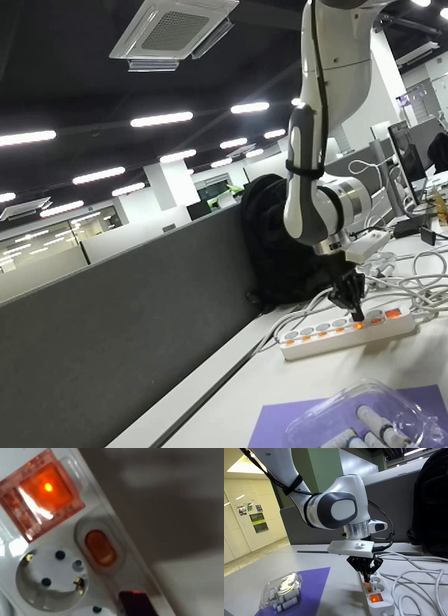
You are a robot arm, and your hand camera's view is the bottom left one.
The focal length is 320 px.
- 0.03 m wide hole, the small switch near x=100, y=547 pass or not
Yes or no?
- Yes.
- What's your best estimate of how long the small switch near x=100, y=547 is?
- About 0.022 m.
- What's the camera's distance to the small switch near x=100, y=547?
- About 0.168 m.
